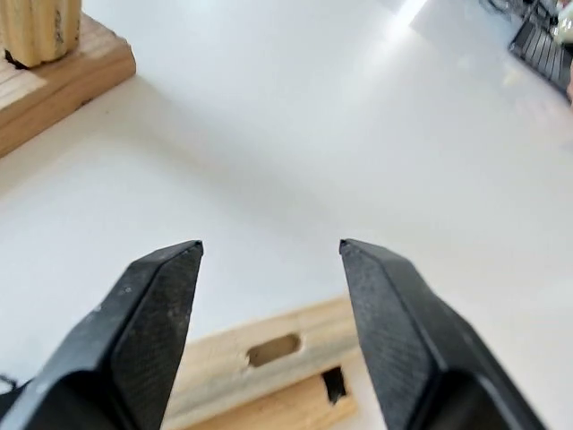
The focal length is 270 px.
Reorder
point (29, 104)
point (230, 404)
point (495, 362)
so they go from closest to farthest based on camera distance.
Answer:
1. point (495, 362)
2. point (230, 404)
3. point (29, 104)

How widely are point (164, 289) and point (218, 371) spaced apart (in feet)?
0.19

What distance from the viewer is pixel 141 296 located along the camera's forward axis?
0.202ft

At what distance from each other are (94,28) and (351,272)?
23.1 cm

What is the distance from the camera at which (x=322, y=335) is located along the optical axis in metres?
0.13

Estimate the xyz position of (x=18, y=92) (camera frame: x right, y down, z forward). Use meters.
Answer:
(-0.144, -0.076, 0.146)

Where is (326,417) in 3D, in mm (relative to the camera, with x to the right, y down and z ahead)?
(20, 84, 123)

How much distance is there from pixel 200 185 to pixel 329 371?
0.430 ft

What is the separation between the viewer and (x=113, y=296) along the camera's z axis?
6.1 cm

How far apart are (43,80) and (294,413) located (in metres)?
0.22

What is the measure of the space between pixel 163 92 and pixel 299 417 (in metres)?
0.22

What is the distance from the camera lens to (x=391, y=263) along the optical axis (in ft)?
0.23

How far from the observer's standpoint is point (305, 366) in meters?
0.12

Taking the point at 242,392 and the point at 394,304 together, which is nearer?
the point at 394,304

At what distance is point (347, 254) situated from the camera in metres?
0.10

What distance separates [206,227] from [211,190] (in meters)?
0.03

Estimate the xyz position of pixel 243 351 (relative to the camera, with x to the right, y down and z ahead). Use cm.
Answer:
(-1.6, 5.1, 11.5)

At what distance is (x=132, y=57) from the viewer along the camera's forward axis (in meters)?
0.19

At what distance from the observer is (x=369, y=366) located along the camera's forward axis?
0.251ft

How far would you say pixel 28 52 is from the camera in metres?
0.15

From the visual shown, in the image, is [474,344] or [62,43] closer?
[474,344]

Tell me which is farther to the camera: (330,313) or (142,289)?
(330,313)

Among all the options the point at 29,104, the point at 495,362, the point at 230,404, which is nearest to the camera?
the point at 495,362
